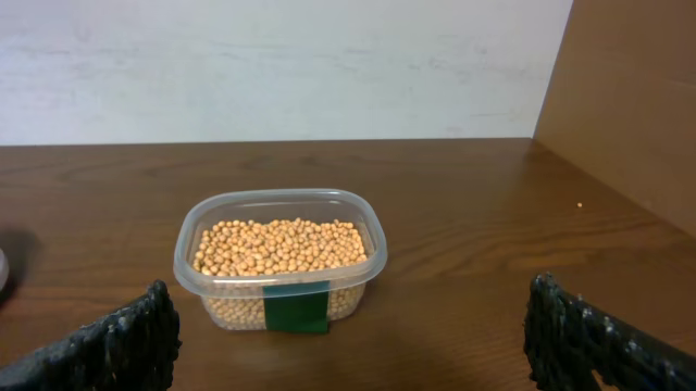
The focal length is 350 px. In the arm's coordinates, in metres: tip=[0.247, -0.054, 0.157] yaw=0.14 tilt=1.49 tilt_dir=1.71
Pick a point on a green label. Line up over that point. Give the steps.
Green label: pixel (296, 307)
Spot straight below the gripper: below the picture
Gap right in the picture ~ -0.031 m
Gap up in the picture ~ 0.117 m
Picture right, in the arm's axes = (cos(yaw), sin(yaw)) = (cos(0.14), sin(0.14)) = (0.990, 0.140)
Picture up, in the arm's axes = (-sin(yaw), cos(yaw)) = (-0.140, 0.990)
Move = gap right * picture right + gap up * picture up = -0.031 * (0.990, 0.140) + 0.117 * (-0.140, 0.990) = (-0.047, 0.111) m
New position = tip + move = (0.247, -0.054) + (-0.047, 0.111) = (0.200, 0.057) m
Distance to move = sqrt((-0.047)**2 + 0.111**2) = 0.121 m
Lined up before the move (within 0.02 m)? 0.121 >= 0.02, so no
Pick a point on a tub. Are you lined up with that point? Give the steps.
Tub: pixel (219, 232)
Spot straight below the gripper: below the picture
Gap right in the picture ~ -0.102 m
Gap up in the picture ~ 0.174 m
Picture right, in the arm's axes = (cos(yaw), sin(yaw)) = (cos(0.14), sin(0.14)) = (0.990, 0.140)
Picture up, in the arm's axes = (-sin(yaw), cos(yaw)) = (-0.140, 0.990)
Move = gap right * picture right + gap up * picture up = -0.102 * (0.990, 0.140) + 0.174 * (-0.140, 0.990) = (-0.125, 0.158) m
New position = tip + move = (0.247, -0.054) + (-0.125, 0.158) = (0.122, 0.104) m
Distance to move = sqrt((-0.125)**2 + 0.158**2) = 0.201 m
Lined up (within 0.02 m)? 0.201 >= 0.02, so no
